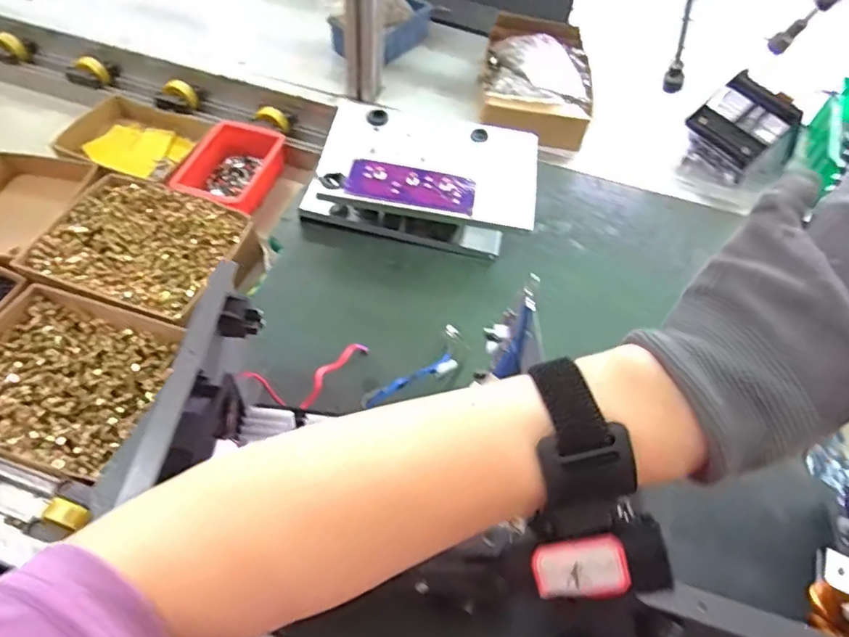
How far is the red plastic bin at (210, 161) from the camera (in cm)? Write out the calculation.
Edge pixels: (168, 185), (284, 136)
Real size ≈ 17.2 cm
Size in pixels = √((284 - 168)² + (185 - 136)²) = 126 px
Focal length ≈ 560 px
Distance from the camera = focal length · real size / size in pixels = 560 · 17.2 / 126 = 76.4 cm
